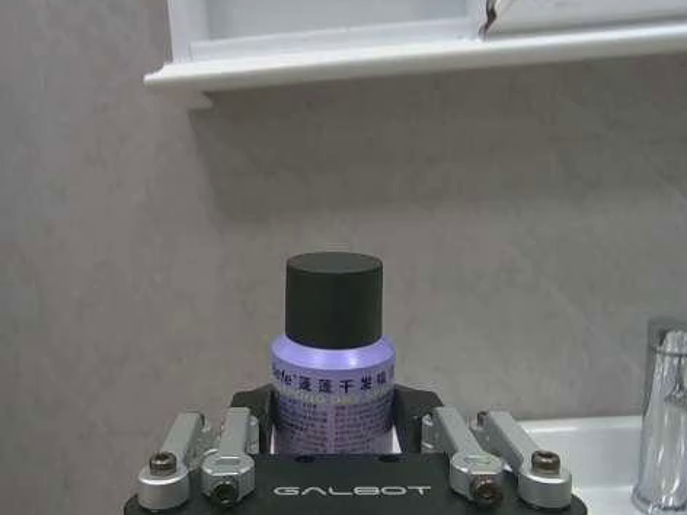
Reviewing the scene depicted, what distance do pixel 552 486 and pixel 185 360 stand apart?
583 mm

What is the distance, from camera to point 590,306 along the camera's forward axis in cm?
64.1

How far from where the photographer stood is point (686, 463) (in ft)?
1.884

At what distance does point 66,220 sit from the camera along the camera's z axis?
2.105 feet

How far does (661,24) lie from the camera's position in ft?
1.644

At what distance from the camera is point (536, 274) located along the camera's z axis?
0.638 m

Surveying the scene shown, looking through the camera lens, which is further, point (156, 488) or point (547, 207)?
point (547, 207)

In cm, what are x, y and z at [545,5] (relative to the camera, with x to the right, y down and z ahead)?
(16.9, -21.2, 49.6)

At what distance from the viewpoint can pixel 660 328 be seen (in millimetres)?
554

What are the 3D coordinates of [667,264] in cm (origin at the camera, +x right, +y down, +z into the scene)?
(34.6, 0.7, 63.5)

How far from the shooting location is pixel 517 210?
63.1 centimetres

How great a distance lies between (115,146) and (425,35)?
1.170 ft

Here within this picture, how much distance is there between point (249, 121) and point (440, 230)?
9.46 inches

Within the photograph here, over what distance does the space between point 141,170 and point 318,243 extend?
0.215 m

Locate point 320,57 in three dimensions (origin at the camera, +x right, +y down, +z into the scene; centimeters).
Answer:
(-2.0, -17.3, 49.9)

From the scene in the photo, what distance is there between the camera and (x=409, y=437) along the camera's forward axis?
0.579 ft

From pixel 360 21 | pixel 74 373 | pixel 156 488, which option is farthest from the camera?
pixel 74 373

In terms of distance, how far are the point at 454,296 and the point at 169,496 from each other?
548mm

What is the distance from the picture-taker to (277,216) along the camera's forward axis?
2.086 feet

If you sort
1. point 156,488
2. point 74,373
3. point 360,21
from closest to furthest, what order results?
point 156,488
point 360,21
point 74,373

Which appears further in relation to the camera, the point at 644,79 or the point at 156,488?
the point at 644,79

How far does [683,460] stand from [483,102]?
1.342ft
